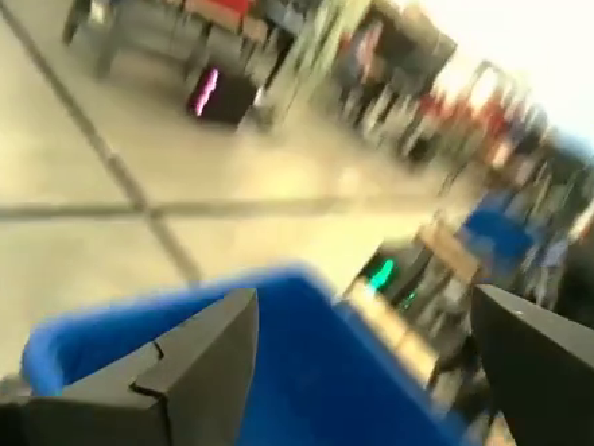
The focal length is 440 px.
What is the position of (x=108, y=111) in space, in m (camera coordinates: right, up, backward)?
(-1.285, 0.767, -3.118)

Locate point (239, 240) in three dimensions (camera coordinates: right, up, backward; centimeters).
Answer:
(-34.7, -10.8, -271.5)

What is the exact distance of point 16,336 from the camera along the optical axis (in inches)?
60.85

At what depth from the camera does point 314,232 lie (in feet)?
10.900

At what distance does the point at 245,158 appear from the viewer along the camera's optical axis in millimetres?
3716

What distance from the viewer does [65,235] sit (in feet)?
6.629

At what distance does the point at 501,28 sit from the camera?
14.186 feet

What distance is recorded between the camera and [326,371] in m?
0.664

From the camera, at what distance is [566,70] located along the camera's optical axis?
13.120 feet

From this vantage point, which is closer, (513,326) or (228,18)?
(513,326)

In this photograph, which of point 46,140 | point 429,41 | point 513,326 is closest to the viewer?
point 513,326

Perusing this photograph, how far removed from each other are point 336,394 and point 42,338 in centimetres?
41.0

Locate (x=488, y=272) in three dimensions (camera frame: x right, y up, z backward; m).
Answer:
(0.884, -0.229, -1.936)

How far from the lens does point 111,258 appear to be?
2.051 m

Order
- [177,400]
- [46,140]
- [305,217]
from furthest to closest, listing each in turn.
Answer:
[305,217]
[46,140]
[177,400]

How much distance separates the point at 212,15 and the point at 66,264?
7.984 ft

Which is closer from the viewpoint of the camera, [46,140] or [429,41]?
[46,140]

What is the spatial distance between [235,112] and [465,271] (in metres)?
2.697

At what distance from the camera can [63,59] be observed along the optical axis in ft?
11.023

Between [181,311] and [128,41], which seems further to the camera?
[128,41]

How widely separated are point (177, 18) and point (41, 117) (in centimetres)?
148.1

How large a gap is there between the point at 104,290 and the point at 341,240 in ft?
6.413

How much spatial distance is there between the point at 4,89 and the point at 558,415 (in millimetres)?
3229
